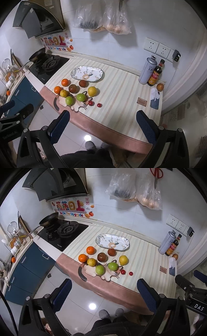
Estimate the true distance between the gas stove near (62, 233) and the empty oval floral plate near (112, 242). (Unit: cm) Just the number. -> 51.6
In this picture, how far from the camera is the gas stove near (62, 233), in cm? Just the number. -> 71.3
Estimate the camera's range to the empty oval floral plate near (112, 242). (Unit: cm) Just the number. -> 64.8
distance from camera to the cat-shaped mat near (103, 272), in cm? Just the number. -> 50.6
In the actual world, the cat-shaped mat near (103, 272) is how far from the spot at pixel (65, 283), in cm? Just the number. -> 42.1
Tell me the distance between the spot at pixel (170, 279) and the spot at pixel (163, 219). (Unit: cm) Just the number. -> 46.7
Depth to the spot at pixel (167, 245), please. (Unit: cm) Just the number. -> 48.1
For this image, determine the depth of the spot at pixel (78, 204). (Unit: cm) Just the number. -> 70.8
